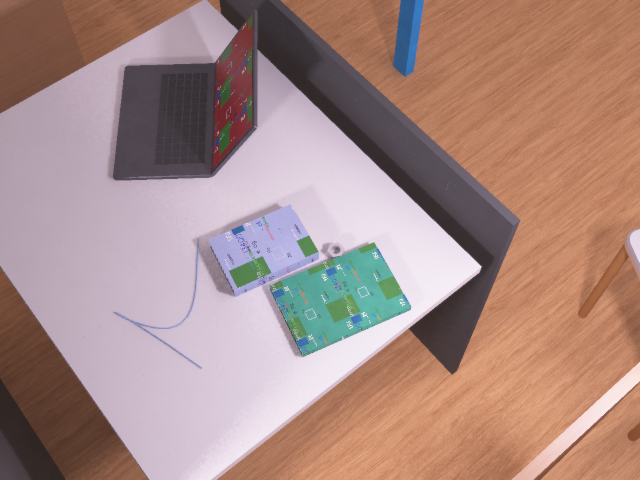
depth reading for the book at (339,298): 5 feet
lens-to-laptop at (188,113) distance: 6 feet
the book at (339,298)–the laptop at (188,113) distance: 2 feet
the surface at (310,334)/the surface at (331,394) farther from lens: the surface at (331,394)
